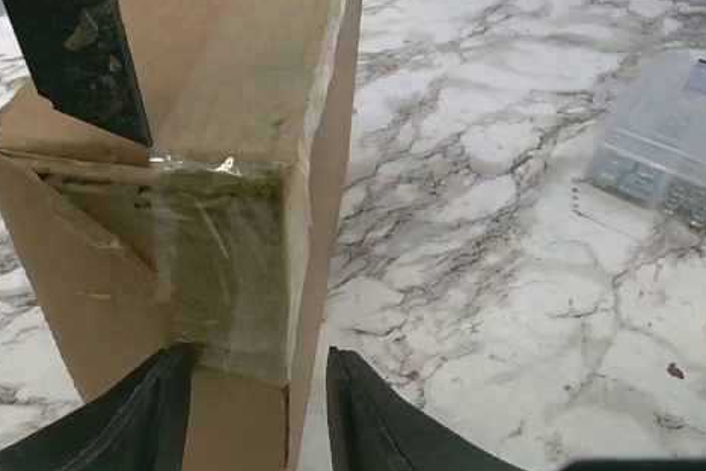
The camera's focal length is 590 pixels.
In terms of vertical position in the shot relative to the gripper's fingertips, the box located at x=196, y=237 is further up.
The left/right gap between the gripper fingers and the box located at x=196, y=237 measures 1.1 cm to the left.
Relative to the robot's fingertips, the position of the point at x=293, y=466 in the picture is lower.
